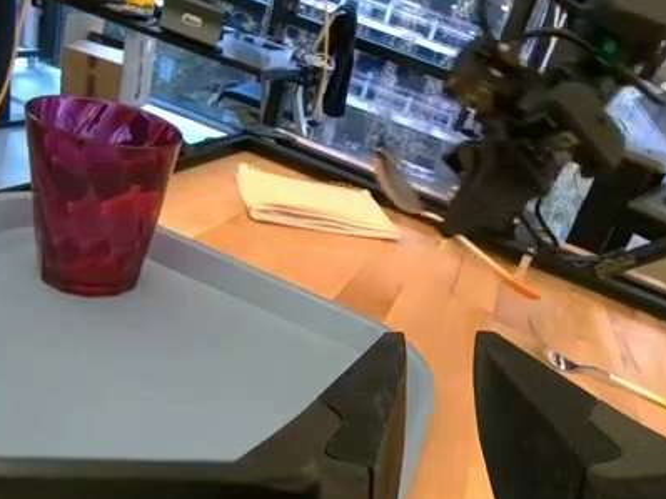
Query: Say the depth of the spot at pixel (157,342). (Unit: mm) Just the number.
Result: 362
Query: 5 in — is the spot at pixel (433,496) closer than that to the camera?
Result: No
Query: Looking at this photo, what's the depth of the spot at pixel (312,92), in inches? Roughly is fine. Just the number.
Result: 110
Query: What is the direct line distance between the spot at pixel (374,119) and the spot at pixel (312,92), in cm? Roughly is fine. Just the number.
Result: 72
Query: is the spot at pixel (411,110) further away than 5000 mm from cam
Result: No
